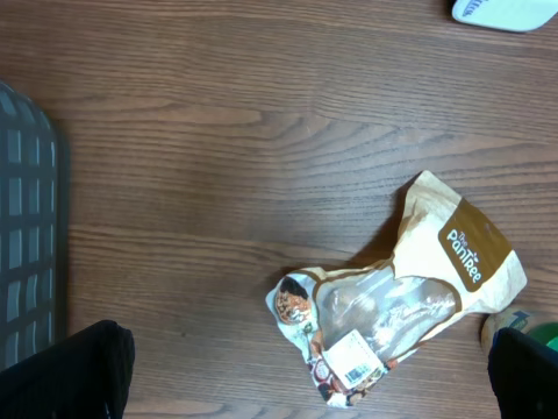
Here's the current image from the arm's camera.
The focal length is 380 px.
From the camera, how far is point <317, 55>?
357 mm.
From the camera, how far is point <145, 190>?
365 mm.
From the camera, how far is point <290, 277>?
332 mm.
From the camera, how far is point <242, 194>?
363 mm.
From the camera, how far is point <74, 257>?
369 mm.
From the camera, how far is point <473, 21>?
339 mm.
